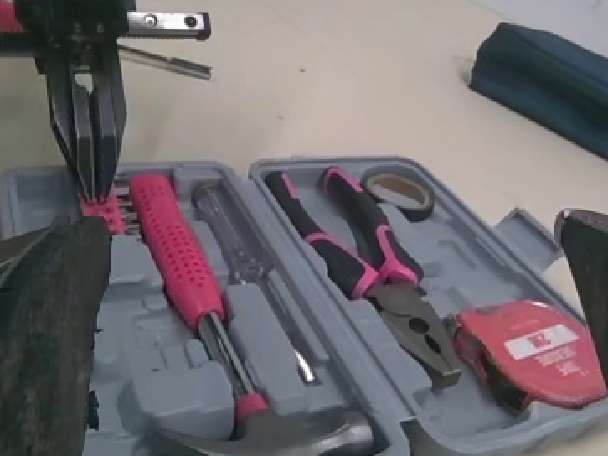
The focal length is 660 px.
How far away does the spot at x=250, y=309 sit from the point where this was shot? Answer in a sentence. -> From the viewpoint of this photo, the spot at x=250, y=309 is 28.1 cm away.
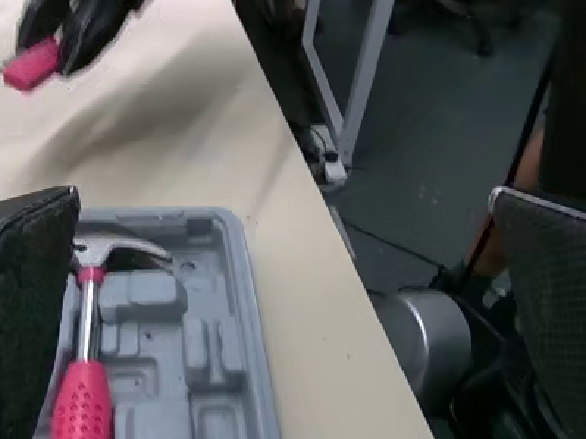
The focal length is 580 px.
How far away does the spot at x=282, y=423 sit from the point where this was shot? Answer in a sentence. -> From the viewpoint of this photo, the spot at x=282, y=423 is 23.1 cm away.
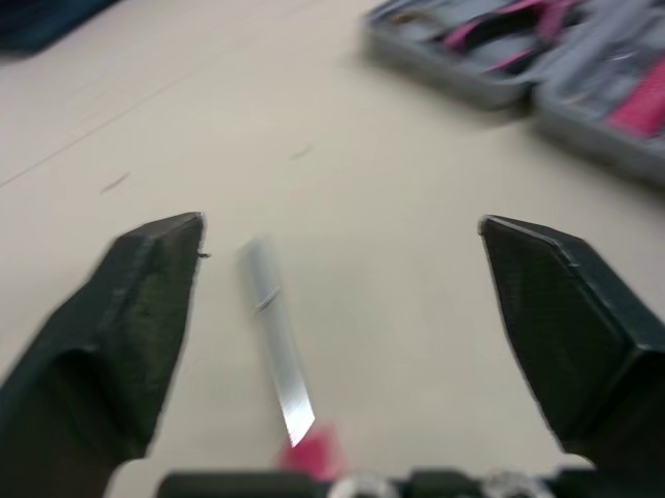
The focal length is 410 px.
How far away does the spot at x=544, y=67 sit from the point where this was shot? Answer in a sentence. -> From the viewpoint of this photo, the spot at x=544, y=67 is 23.7 cm away.
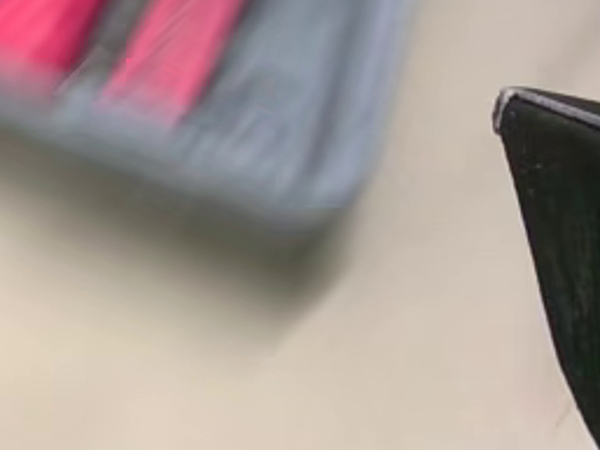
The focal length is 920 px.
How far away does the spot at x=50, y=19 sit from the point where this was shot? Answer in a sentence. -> From the viewpoint of this photo, the spot at x=50, y=19 is 18.9 cm away.
